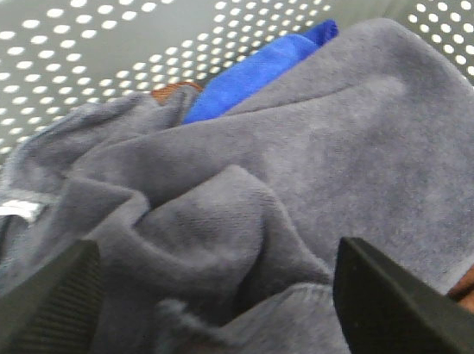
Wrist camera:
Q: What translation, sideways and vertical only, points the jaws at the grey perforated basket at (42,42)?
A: 7.2 centimeters left; 5.4 centimeters up
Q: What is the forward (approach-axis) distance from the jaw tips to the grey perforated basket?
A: 8.6 centimeters
